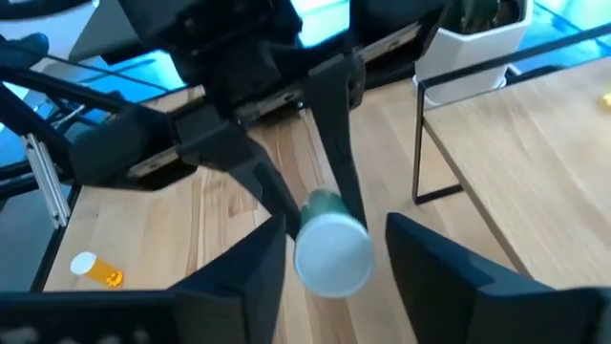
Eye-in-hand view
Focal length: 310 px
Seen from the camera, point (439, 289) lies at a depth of 0.071m.
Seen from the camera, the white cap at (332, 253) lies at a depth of 0.104m.
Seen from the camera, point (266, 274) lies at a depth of 0.075m.
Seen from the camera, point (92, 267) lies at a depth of 0.364m.
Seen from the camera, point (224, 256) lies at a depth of 0.073m.
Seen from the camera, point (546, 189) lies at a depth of 0.212m.
